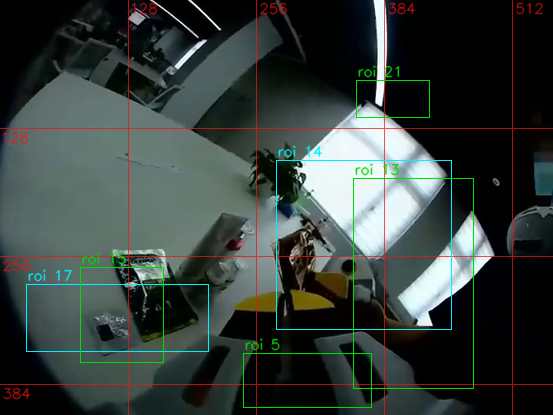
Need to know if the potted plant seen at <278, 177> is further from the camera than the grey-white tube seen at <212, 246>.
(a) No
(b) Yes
(b) Yes
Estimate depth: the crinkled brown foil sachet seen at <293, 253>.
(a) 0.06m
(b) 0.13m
(b) 0.13m
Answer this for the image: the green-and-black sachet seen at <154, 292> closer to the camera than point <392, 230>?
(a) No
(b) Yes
(b) Yes
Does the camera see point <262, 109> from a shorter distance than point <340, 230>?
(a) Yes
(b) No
(b) No
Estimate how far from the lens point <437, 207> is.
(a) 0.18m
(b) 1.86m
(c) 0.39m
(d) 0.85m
(b) 1.86m
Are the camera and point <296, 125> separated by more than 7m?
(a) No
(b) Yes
(a) No
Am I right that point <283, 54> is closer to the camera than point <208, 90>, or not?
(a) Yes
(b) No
(b) No
